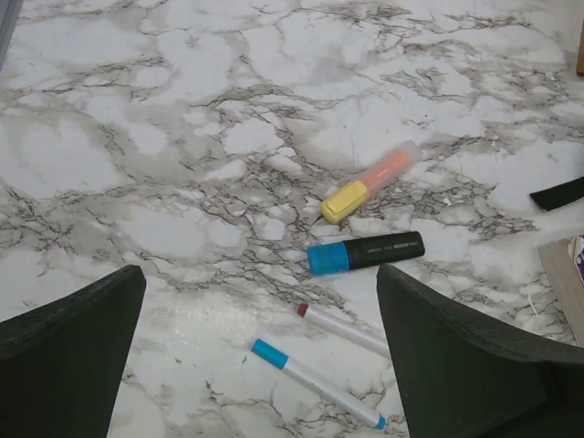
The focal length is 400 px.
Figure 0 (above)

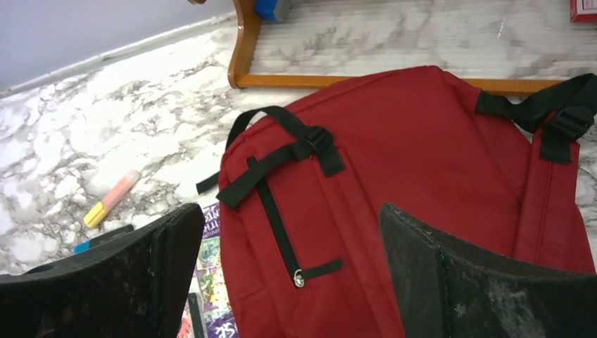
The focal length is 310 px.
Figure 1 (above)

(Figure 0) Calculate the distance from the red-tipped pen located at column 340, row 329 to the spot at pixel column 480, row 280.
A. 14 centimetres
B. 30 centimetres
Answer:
A
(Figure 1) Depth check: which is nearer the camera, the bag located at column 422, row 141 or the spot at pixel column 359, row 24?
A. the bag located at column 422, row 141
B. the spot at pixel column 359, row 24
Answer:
A
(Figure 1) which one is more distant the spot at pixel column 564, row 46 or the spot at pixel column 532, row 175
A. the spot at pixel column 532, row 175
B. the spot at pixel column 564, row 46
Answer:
B
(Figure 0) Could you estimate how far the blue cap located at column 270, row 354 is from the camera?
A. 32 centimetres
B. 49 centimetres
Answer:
A
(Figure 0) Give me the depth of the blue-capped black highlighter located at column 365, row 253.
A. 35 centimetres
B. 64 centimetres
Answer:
A
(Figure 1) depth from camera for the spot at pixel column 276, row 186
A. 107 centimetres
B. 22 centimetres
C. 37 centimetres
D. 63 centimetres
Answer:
C
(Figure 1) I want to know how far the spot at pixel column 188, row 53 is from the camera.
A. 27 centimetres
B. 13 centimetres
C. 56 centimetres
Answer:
C
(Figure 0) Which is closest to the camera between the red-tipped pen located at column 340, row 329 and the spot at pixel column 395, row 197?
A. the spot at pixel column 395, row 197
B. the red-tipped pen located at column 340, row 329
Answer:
B
